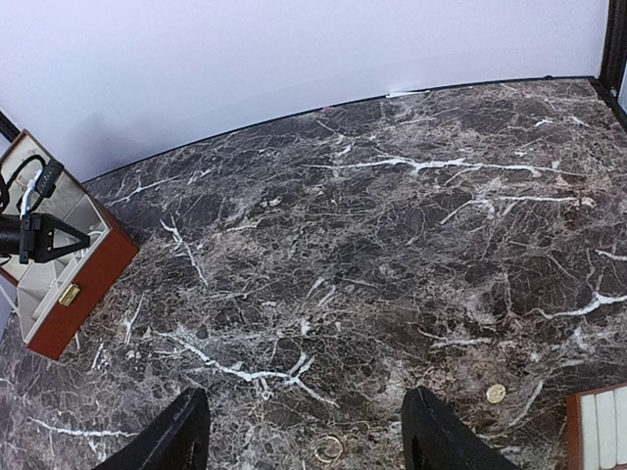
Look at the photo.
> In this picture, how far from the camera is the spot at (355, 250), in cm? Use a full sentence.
The estimated depth of the spot at (355, 250) from the camera is 32.1 cm.
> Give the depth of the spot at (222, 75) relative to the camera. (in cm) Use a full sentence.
The z-distance from the camera to the spot at (222, 75) is 47.6 cm.
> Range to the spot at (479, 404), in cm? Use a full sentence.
The range from the camera to the spot at (479, 404) is 20.3 cm.
